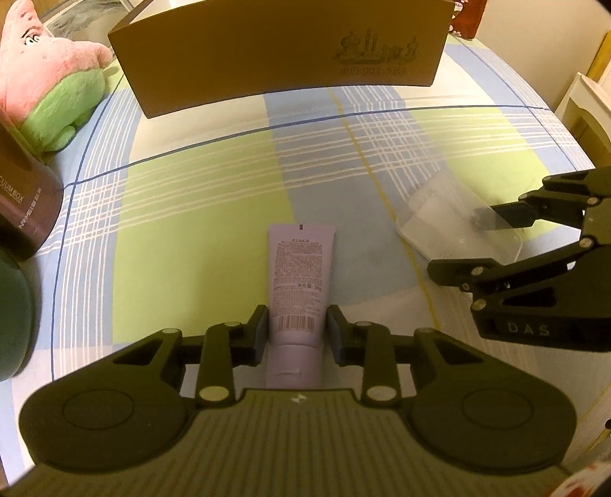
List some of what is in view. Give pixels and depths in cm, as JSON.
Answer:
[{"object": "lavender tube", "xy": [300, 275], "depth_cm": 15.5}]

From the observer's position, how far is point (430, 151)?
23.4 cm

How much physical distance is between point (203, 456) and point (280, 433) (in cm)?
1.7

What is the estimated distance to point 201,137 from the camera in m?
0.24

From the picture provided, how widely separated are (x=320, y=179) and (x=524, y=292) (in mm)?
167

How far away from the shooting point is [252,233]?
19.9 centimetres

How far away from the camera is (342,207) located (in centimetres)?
20.7

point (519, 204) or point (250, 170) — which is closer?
point (519, 204)

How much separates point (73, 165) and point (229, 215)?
0.22 meters

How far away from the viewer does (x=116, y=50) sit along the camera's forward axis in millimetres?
172

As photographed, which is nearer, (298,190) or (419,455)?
(419,455)

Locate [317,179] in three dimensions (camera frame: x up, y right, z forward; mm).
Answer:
(54, 10, 219)

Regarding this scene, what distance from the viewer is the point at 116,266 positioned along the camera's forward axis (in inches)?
7.38

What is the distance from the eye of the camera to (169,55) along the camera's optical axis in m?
0.20

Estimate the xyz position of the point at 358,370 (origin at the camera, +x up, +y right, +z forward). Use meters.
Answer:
(-0.069, 0.030, 0.150)

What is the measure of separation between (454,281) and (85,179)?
34.1cm

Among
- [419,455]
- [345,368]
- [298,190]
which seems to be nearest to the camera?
[419,455]

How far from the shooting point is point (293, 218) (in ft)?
0.67
